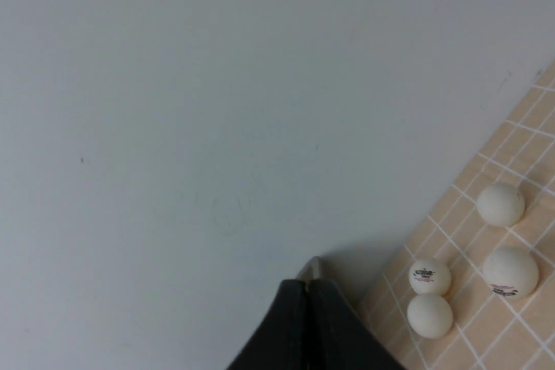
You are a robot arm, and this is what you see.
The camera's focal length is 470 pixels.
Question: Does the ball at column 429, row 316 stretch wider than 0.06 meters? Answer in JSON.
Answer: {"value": false}

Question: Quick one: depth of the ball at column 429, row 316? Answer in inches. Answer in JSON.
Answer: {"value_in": 16.4}

